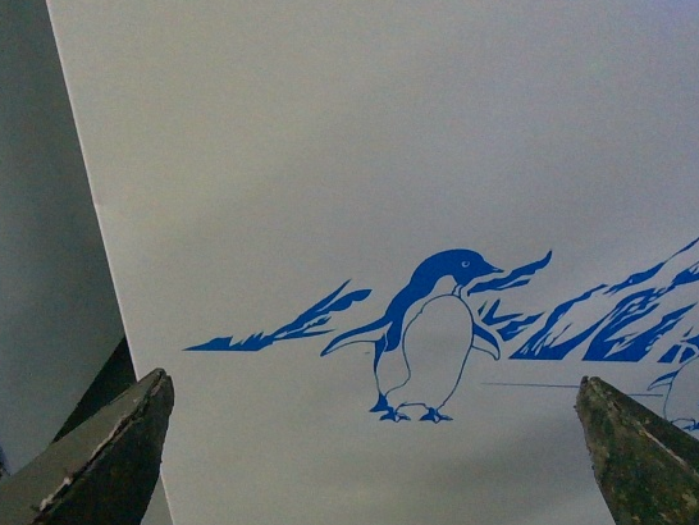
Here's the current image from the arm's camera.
Do you think pixel (368, 60) or pixel (5, 401) is closer to the camera?
=> pixel (368, 60)
How far does the camera sit from pixel (382, 517)? Round it.
=> about 34 centimetres
What's the camera depth reading for pixel (339, 55)? Round it.
=> about 22 centimetres
From where this photo was taken, how far away is pixel (652, 170)? Round it.
=> about 24 centimetres
Tell which is farther away: pixel (672, 468) or pixel (292, 406).
=> pixel (292, 406)
Work out how far pixel (672, 468) is from pixel (368, 60). Round it.
=> about 19 centimetres
How far is it from pixel (292, 406) over to pixel (339, 55)? Round it.
=> about 19 centimetres
